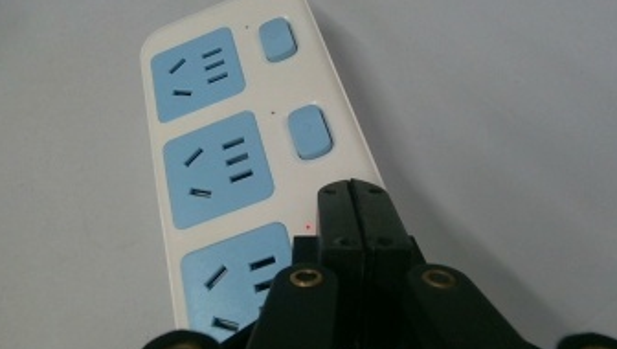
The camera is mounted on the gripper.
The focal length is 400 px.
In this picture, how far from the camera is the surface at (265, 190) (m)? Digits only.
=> 0.121
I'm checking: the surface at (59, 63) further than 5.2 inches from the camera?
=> yes
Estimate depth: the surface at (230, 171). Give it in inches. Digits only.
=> 5.0
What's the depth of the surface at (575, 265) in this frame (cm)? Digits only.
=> 12.1
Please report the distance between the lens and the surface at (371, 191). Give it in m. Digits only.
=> 0.093
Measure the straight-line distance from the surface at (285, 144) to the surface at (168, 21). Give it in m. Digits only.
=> 0.125
